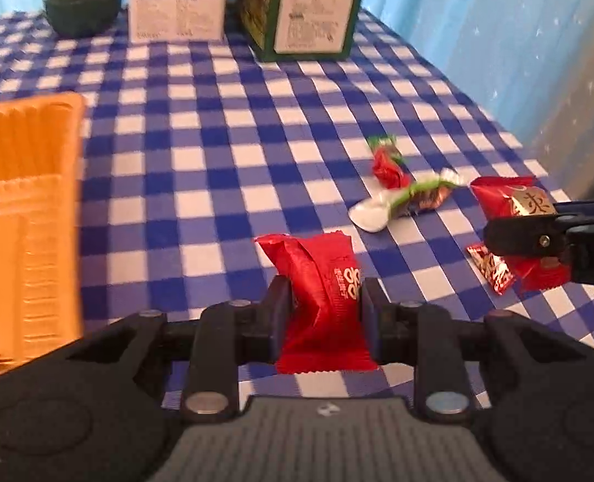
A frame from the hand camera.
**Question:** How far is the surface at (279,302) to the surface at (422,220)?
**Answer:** Approx. 262 millimeters.

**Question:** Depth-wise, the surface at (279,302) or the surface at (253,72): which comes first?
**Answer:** The surface at (279,302).

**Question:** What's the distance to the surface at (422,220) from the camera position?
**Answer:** Approx. 353 millimeters.

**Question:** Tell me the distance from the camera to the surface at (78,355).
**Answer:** Approx. 79 millimeters.

